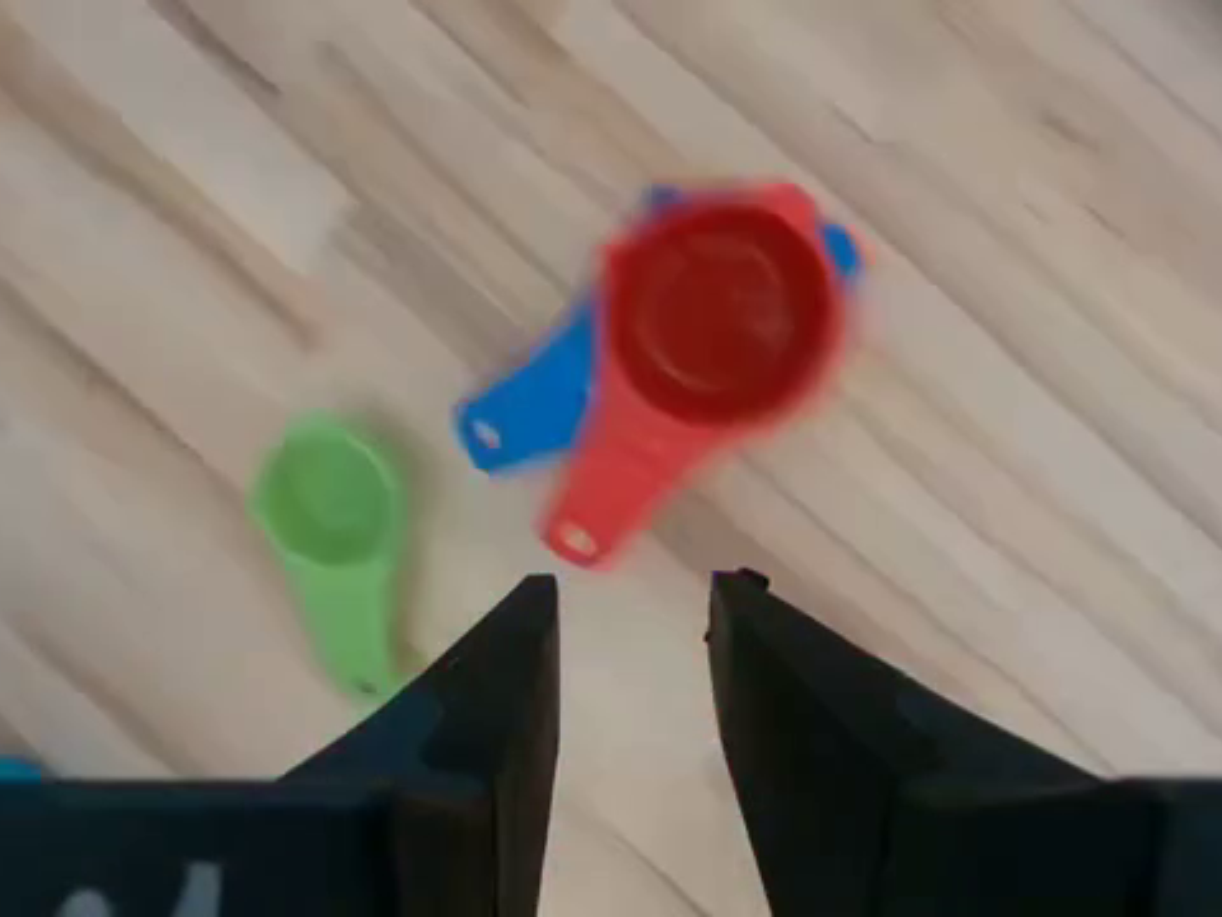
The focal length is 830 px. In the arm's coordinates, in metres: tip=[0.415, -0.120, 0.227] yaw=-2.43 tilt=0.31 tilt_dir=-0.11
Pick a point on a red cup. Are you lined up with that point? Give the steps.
Red cup: at (719, 296)
Where the gripper would land: (705, 455)
Error right in the picture: about 0.002 m
Error up in the picture: about 0.051 m
Picture right, in the arm's axes = (cos(yaw), sin(yaw)) = (cos(-2.43), sin(-2.43)) = (-0.757, -0.653)
Picture up, in the arm's axes = (-sin(yaw), cos(yaw)) = (0.653, -0.757)
Move = error right * picture right + error up * picture up = 0.002 * (-0.757, -0.653) + 0.051 * (0.653, -0.757) = (0.032, -0.040) m
Target = tip + move = (0.415, -0.120) + (0.032, -0.040) = (0.447, -0.160) m
Length of the move = sqrt(0.032^2 + (-0.040)^2) = 0.051 m
Lined up (within 0.02 m)? 0.051 >= 0.02, so no
